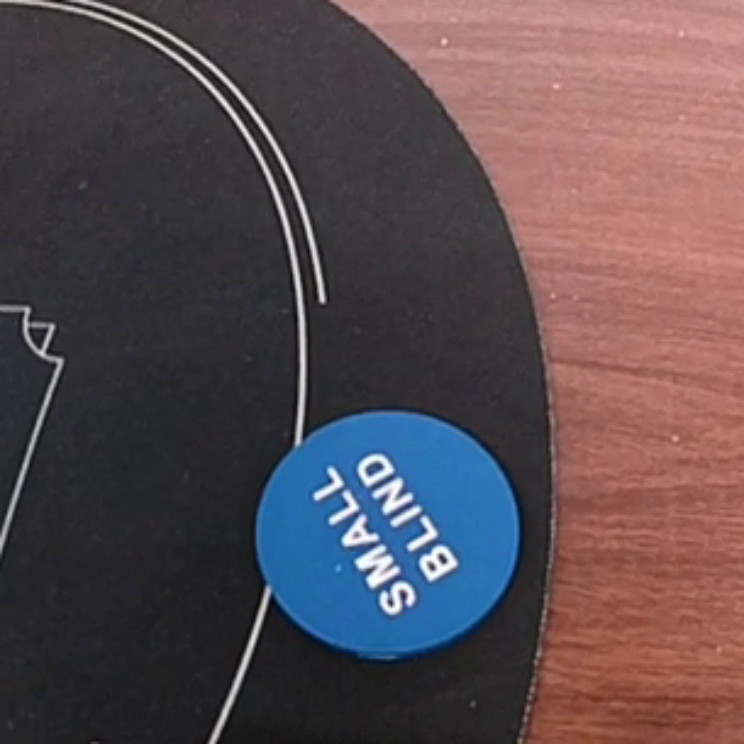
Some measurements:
1. How far should the jaws open to grab the round blue button disc? A rough figure will do.
5 cm
2. What depth does the camera see the round blue button disc at? A rough figure will do.
15 cm
